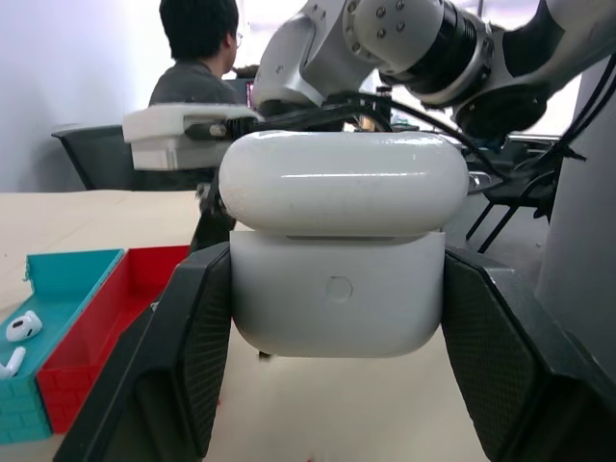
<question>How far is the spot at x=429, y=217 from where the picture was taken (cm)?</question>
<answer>7.8</answer>
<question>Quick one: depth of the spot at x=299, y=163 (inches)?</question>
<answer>3.1</answer>
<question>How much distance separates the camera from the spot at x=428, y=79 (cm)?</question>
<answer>25.5</answer>
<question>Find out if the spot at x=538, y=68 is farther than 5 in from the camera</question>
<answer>yes</answer>
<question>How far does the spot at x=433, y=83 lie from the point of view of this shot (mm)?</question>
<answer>258</answer>
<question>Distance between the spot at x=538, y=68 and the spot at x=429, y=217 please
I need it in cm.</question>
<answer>24.0</answer>
